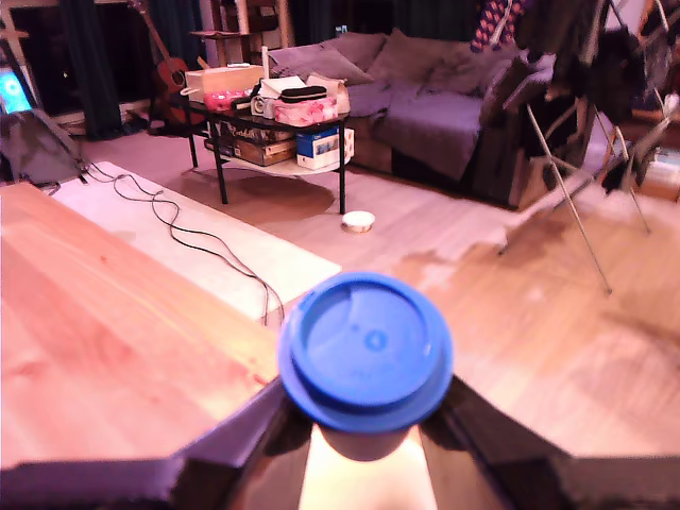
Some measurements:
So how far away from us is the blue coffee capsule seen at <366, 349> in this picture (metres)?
0.10
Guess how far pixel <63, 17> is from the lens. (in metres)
2.85
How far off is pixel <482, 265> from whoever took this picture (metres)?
1.88
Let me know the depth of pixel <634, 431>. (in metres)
1.19
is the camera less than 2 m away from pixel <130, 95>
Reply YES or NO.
NO
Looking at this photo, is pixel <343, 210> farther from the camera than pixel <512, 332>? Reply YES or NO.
YES
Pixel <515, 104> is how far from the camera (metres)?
2.05
